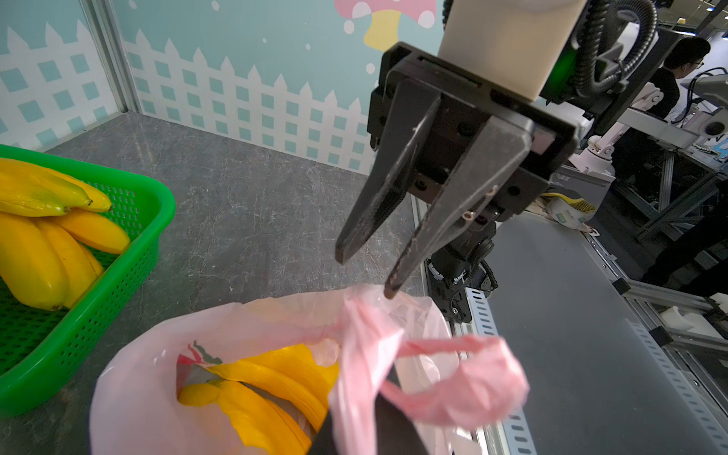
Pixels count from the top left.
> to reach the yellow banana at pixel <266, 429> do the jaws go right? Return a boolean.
False
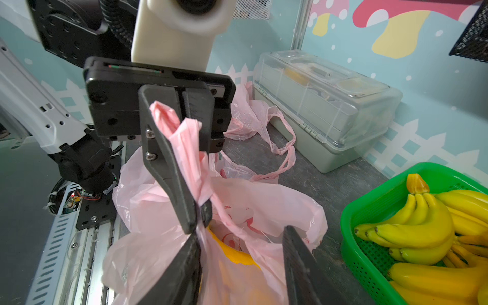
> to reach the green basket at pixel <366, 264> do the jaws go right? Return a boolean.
True
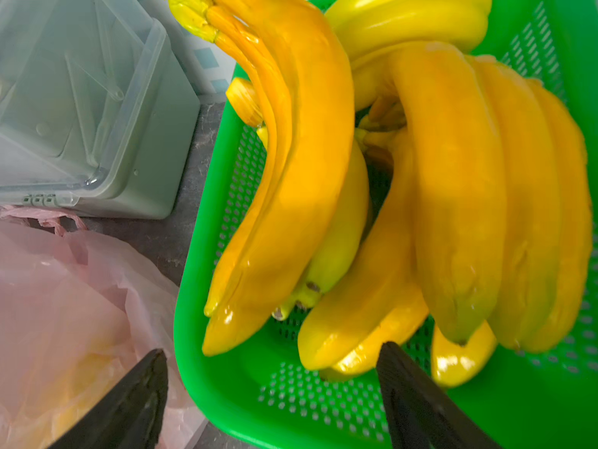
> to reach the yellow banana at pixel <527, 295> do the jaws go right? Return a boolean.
True
